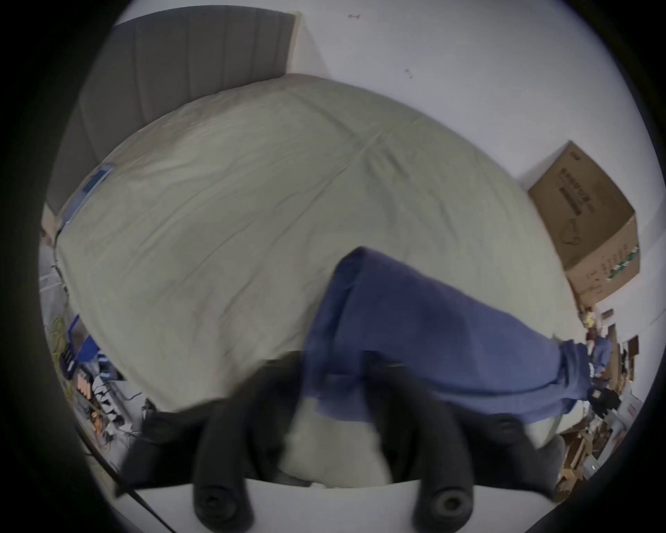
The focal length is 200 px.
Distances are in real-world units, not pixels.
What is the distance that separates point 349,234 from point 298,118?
312mm

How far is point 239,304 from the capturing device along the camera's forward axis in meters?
0.153

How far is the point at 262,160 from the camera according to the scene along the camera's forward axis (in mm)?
242

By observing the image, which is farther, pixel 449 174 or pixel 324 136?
pixel 449 174

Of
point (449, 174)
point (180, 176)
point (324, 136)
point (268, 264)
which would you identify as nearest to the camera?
point (268, 264)

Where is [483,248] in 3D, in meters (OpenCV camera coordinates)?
(0.253, -0.032, 0.270)

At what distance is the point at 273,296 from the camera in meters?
0.163

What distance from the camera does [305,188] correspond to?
23.1 cm

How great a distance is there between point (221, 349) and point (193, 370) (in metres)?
0.034

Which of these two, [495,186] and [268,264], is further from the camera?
[495,186]

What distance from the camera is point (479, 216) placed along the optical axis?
12.52 inches

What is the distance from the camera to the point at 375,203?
24.7cm

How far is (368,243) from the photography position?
21.3 centimetres

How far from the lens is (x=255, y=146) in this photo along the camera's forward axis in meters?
0.254

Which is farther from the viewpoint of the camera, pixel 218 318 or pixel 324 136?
pixel 324 136

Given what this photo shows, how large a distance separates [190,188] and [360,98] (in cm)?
65.4

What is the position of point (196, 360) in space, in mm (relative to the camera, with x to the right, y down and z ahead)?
(-112, 76, 124)

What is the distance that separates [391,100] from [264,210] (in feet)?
2.789

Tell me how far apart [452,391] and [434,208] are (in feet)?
0.839

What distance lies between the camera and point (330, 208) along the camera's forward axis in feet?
0.734

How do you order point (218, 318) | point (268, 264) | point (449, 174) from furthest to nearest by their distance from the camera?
point (449, 174) > point (268, 264) > point (218, 318)

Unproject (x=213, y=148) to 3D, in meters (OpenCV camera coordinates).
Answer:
(-0.190, -0.189, 0.237)

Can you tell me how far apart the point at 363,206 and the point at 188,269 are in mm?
209
